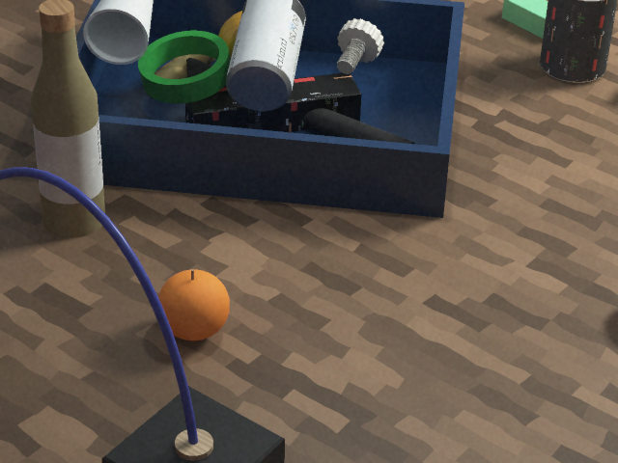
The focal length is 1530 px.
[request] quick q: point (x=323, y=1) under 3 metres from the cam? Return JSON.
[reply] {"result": true}
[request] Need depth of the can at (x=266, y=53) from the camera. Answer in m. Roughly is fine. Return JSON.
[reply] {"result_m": 1.5}
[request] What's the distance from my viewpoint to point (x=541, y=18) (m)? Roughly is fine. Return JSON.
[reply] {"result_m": 1.8}
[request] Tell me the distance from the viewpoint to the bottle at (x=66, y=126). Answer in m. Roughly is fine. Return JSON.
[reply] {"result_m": 1.4}
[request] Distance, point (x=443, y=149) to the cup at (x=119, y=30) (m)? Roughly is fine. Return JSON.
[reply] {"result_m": 0.4}
